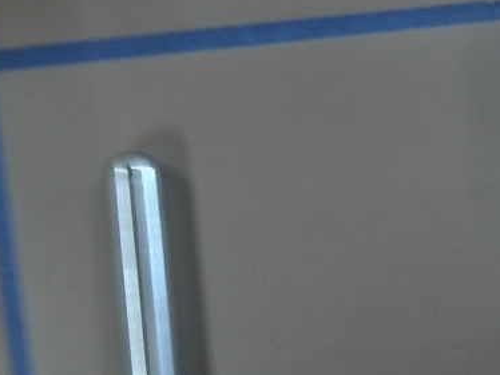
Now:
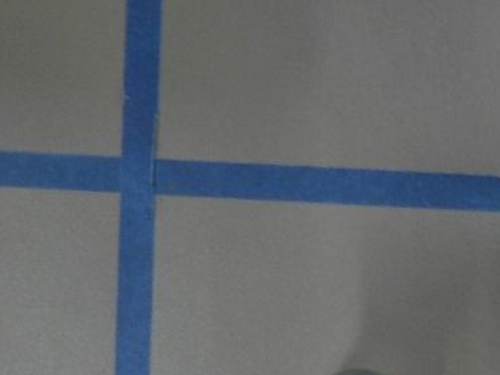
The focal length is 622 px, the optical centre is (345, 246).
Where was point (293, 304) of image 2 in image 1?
[91, 126]
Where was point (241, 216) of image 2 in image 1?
[48, 77]
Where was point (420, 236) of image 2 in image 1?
[160, 72]
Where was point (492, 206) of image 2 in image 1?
[199, 48]
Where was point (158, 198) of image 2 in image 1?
out of view
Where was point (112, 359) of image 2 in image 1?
out of view
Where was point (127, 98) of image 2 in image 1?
out of view
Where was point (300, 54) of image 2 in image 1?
out of view
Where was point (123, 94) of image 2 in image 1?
out of view
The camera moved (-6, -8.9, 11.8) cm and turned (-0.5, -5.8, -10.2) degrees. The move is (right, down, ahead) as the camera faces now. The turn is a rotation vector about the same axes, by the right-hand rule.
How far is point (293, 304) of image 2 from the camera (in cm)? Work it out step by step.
Match in image 1: (91, 126)
Lens distortion: small
Without the rotation = (91, 126) rotated by (0.5, 5.8, 10.2) degrees = (186, 88)
Parallax in y = 88 - 304 = -216 px
Pixels from centre = 88 - 246 = -158 px
Depth = (focal length * move down - pixels from centre * move ahead) / parallax = (622 * (-8.9) - (-158) * 11.8) / (-216) = (-5535.8 - (-1864.4)) / (-216) = -3671.4 / (-216) = 17.0 cm
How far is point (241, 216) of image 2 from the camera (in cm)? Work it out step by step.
Match in image 1: (48, 77)
Lens distortion: small
Without the rotation = (48, 77) rotated by (0.5, 5.8, 10.2) degrees = (154, 35)
Parallax in y = 35 - 216 = -181 px
Pixels from centre = 35 - 246 = -211 px
Depth = (focal length * move down - pixels from centre * move ahead) / parallax = (622 * (-8.9) - (-211) * 11.8) / (-181) = (-5535.8 - (-2489.8)) / (-181) = -3046 / (-181) = 16.8 cm
